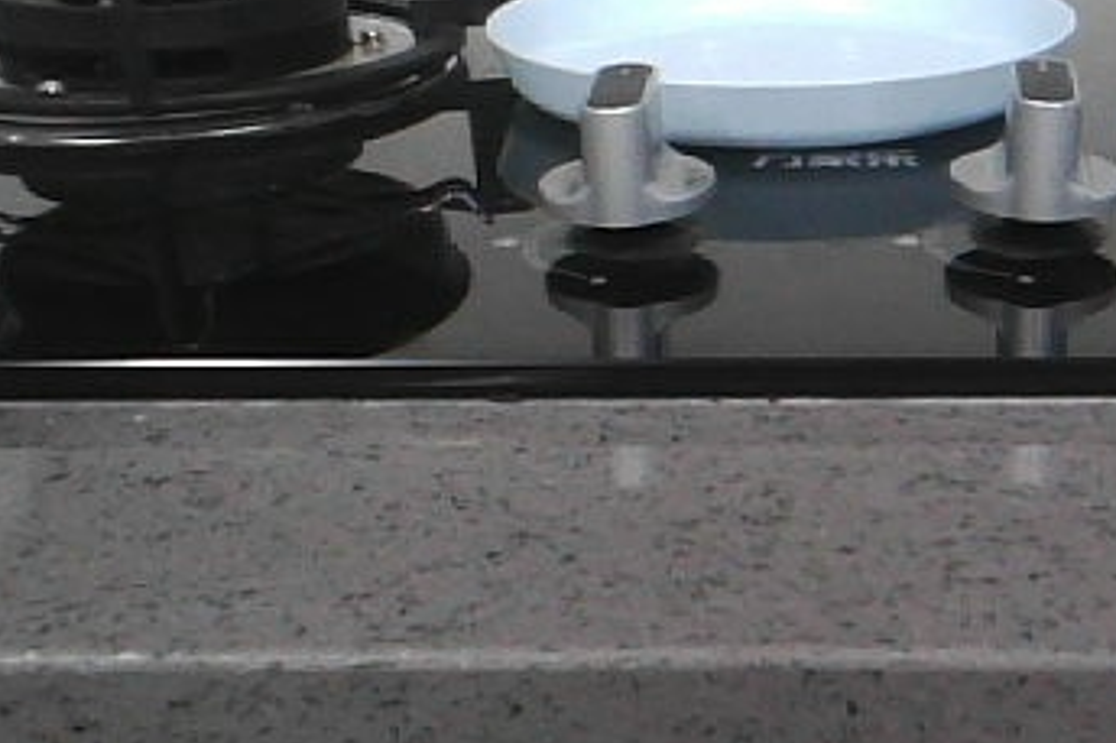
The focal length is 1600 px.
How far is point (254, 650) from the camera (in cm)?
23.5
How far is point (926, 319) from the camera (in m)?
0.858
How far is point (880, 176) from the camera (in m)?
0.438
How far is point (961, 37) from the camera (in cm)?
55.7
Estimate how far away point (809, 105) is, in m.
0.424
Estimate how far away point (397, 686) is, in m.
0.235
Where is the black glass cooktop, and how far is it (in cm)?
(812, 274), 85.2 cm
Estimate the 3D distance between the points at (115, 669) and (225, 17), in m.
0.299
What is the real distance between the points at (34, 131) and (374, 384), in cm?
21.2
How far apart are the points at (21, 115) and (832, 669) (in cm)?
34.1
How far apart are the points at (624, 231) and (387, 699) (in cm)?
15.1
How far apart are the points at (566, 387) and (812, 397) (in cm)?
4.8
